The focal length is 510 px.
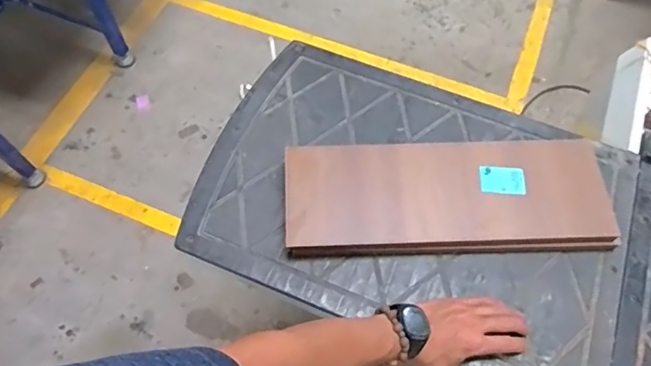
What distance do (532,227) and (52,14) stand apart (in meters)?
1.639

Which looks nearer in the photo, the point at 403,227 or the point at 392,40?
the point at 403,227

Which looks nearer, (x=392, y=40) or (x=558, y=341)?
(x=558, y=341)

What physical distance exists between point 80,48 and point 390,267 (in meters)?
1.513

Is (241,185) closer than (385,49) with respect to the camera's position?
Yes

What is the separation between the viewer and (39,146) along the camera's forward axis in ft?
5.301

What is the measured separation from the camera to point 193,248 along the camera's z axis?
0.675m

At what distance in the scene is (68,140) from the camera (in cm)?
163.3

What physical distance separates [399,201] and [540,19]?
1583 millimetres

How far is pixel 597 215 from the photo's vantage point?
682mm

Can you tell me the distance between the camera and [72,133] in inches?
64.85

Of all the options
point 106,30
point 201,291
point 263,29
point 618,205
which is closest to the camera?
point 618,205

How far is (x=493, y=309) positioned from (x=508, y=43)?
4.903 ft

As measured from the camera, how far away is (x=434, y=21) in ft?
6.270

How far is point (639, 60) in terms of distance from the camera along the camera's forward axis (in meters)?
0.863

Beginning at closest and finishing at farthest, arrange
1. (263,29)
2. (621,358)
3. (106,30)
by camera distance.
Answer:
(621,358), (106,30), (263,29)

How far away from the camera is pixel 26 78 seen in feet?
5.481

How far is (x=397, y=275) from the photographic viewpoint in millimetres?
671

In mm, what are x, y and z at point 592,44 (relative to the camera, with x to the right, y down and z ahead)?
(971, -504, 1837)

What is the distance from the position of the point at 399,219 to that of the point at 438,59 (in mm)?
1322

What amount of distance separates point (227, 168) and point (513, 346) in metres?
0.446

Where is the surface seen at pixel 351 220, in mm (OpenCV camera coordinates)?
(34, 49, 668)

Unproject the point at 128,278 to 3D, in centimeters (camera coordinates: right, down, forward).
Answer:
(-56.0, 27.0, 144.0)
